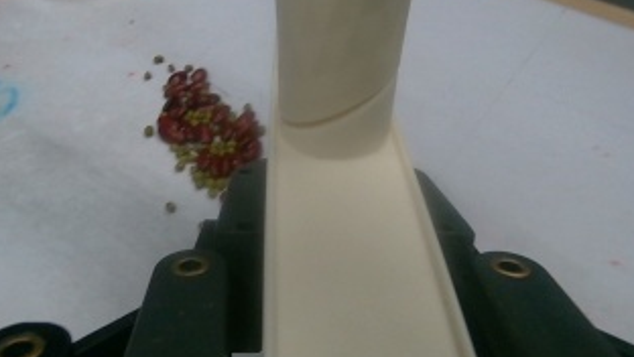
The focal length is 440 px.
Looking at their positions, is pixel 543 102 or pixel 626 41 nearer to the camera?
pixel 543 102

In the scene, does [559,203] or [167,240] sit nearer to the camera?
[167,240]

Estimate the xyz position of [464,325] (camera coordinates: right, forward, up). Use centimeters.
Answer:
(2.2, 6.7, -2.2)

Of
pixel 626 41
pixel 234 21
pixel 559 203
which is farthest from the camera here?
pixel 626 41

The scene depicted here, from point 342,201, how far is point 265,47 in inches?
8.93

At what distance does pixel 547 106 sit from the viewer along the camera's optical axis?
282 mm

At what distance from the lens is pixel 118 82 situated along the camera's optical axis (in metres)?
0.248

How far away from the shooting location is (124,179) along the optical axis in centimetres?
19.9

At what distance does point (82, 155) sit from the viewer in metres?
0.206

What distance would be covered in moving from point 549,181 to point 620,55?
0.568 feet

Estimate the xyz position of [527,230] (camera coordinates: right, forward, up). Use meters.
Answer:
(0.097, 0.210, -0.024)

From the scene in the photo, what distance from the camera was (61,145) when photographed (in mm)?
209

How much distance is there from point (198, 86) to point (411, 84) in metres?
0.131

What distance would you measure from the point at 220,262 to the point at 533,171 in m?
0.211

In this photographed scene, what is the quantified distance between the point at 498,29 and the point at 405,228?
0.316m

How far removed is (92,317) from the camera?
0.153m

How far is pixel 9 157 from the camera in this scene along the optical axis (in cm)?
20.0

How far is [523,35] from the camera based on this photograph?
0.345 meters

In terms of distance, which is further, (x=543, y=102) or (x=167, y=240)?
(x=543, y=102)

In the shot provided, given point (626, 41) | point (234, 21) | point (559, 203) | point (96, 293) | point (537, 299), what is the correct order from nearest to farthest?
point (537, 299) → point (96, 293) → point (559, 203) → point (234, 21) → point (626, 41)

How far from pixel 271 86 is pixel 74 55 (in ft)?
0.403

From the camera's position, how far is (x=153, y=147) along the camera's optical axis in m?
0.216

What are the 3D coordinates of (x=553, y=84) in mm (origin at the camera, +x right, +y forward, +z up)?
(156, 302, 62)
